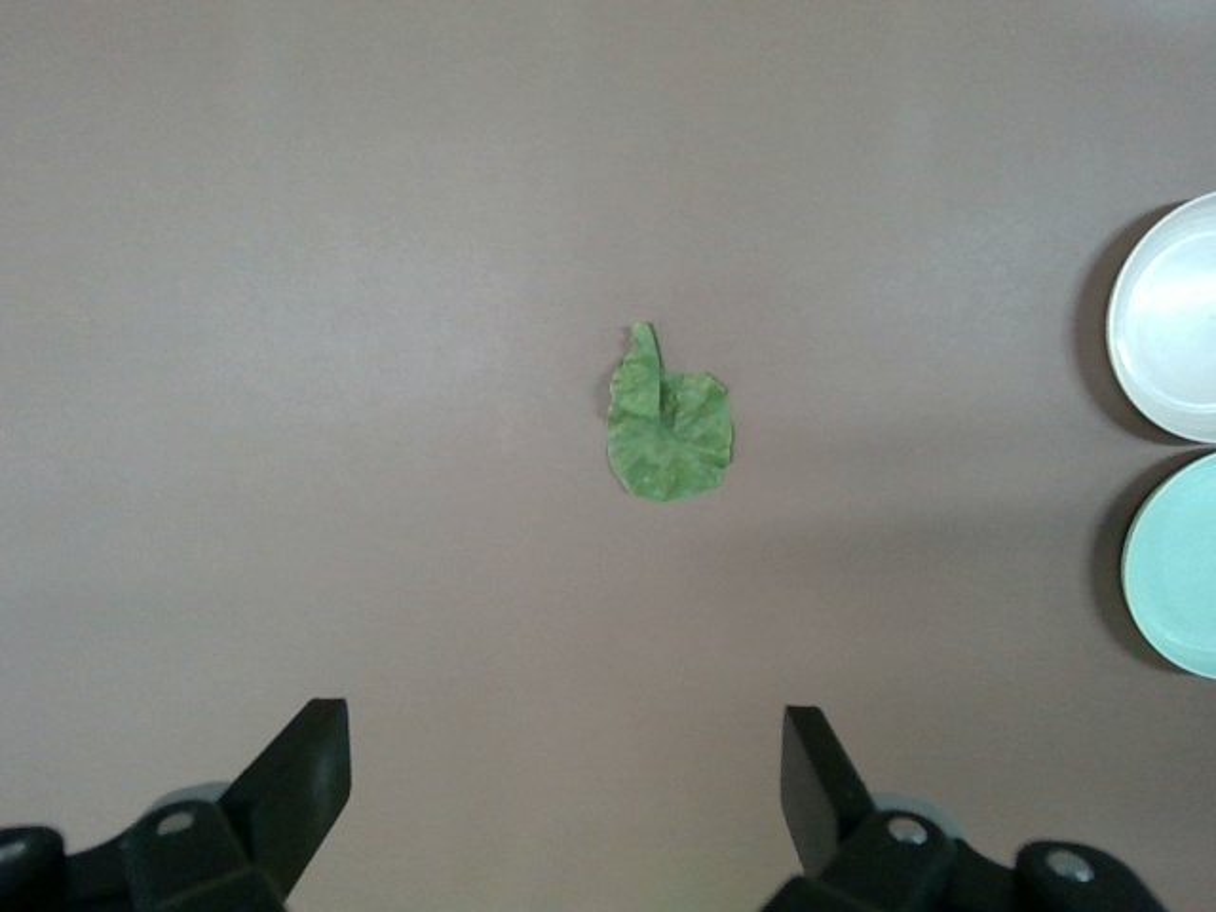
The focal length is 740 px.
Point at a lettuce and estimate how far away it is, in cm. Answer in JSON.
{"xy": [665, 428], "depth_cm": 61.3}
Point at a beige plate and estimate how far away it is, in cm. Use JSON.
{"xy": [1178, 314], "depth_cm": 58.8}
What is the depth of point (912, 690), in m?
0.643
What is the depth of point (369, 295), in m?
0.609
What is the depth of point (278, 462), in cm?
62.8
